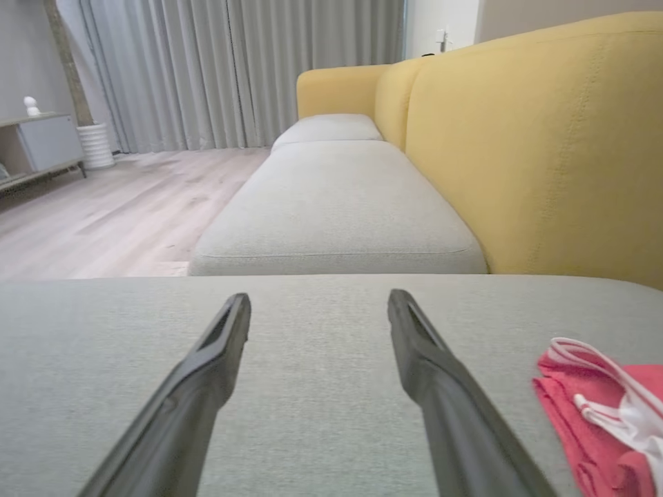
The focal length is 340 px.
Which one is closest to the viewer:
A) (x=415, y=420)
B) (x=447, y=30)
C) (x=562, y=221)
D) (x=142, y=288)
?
(x=415, y=420)

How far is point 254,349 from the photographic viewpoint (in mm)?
306

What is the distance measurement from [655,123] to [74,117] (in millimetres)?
3666

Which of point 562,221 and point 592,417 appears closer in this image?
point 592,417

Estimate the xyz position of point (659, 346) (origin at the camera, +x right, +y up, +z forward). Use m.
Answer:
(0.309, -0.092, 0.317)

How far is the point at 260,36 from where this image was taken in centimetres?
324.8

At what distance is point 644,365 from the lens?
27.1 centimetres

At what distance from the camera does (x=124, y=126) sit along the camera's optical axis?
3548 mm

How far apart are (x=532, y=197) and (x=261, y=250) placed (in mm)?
449

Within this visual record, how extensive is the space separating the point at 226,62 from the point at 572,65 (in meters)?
3.490

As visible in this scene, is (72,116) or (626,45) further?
(72,116)

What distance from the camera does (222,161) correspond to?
3.018 metres

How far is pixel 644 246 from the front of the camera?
1.700ft

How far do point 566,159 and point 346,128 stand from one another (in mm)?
1604

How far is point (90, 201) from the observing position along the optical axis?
2.108 meters

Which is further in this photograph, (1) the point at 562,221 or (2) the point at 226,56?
(2) the point at 226,56

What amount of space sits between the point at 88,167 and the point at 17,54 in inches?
35.37

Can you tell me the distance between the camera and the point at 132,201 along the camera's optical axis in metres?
2.074

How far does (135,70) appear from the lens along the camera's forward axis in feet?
10.952

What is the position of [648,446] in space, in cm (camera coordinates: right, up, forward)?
(19.3, -12.0, 19.8)

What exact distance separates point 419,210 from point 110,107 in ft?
12.906

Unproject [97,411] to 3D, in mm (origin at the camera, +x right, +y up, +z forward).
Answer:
(-184, -128, 247)

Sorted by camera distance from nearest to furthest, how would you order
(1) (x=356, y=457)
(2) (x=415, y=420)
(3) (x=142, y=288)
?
(1) (x=356, y=457), (2) (x=415, y=420), (3) (x=142, y=288)
